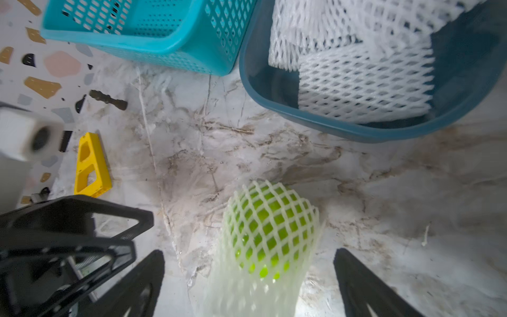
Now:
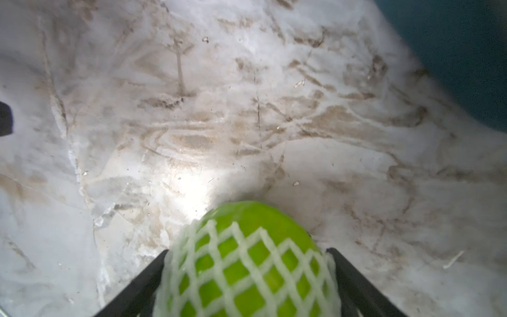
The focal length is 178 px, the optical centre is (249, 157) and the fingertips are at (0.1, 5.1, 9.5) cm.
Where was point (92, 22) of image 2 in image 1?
[177, 175]
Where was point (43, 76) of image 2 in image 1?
[160, 207]
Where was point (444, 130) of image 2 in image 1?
[357, 153]
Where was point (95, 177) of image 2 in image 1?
[185, 253]
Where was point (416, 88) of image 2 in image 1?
[328, 139]
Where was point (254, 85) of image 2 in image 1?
[248, 173]
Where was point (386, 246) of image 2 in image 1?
[367, 241]
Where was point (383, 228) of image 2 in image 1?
[356, 228]
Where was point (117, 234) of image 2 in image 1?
[200, 289]
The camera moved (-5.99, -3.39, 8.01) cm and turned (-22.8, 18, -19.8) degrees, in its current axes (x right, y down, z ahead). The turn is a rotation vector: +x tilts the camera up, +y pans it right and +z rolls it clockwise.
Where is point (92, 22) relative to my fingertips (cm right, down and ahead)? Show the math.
In image 1: (177, 175)
Lens distortion: small, but non-square pixels can throw off triangulation
Depth ≈ 11.7 cm
Right of the camera ≈ -10.4 cm
Down from the camera ≈ -8.3 cm
Offset = (right, down, depth) - fingertips = (-10.4, -8.3, 11.7) - (0.1, 5.1, 9.5) = (-10.5, -13.4, 2.2) cm
Between the fingers? no
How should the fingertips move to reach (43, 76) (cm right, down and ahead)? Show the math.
In image 1: (160, 207)
Lens distortion: small
With the camera's turn undone = (160, 207) rotated by (22.8, -18, 19.8) degrees = (71, 86)
Parallax in x = 71 - 43 = 28 px
Pixels from centre = 71 - 249 = -178 px
Depth = (focal length × move right - pixels from centre × move ahead) / parallax = (178 × (-5.99) - (-178) × 8.01) / 28 = (-1066.22 - (-1425.78)) / 28 = 359.56 / 28 = 12.8 cm
Right of the camera ≈ -14.9 cm
Down from the camera ≈ -5.5 cm
Offset = (right, down, depth) - fingertips = (-14.9, -5.5, 12.8) - (0.1, 5.1, 9.5) = (-15.0, -10.6, 3.3) cm
Between the fingers? no
